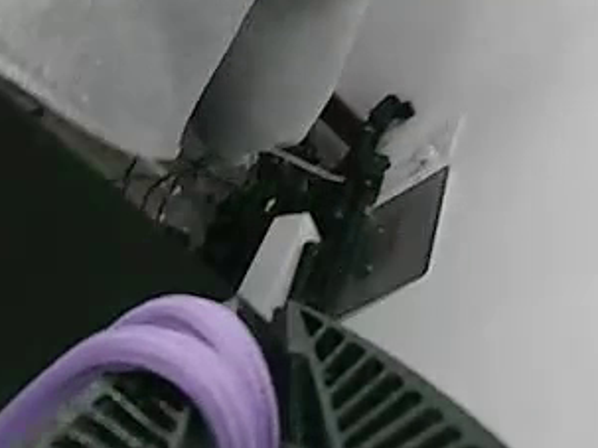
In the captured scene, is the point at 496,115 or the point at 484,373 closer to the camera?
the point at 484,373

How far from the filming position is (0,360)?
43.8 centimetres

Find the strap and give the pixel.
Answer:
(166, 338)

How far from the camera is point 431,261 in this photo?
108.7 centimetres

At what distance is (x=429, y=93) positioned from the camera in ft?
4.386

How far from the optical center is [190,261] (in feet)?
1.785

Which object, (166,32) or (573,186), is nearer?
(166,32)

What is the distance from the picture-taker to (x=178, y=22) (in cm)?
56.0

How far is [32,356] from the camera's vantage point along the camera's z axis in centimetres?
45.0

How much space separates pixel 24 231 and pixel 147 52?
5.71 inches

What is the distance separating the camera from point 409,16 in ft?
4.955

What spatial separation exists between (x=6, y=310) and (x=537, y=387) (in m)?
0.550

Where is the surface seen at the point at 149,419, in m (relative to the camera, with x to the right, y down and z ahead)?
(-0.018, 0.023, 0.108)

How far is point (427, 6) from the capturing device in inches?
58.51

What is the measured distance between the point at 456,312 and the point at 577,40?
39.3 cm

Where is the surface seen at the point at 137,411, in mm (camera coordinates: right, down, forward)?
(-19, 22, 109)

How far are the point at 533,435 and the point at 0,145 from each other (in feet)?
1.798
